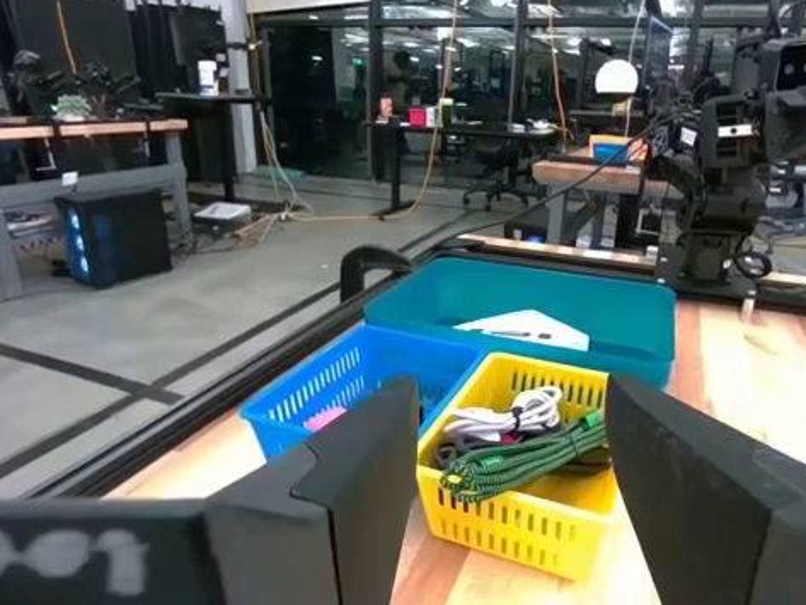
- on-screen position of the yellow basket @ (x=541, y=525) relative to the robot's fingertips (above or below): below
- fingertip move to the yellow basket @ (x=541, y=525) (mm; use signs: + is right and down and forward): (+26, +144, +126)
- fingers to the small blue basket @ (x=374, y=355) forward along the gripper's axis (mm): 318
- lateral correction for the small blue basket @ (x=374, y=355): left
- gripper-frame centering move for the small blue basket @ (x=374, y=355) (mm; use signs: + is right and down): (-88, +141)
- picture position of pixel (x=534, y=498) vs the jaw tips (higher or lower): lower
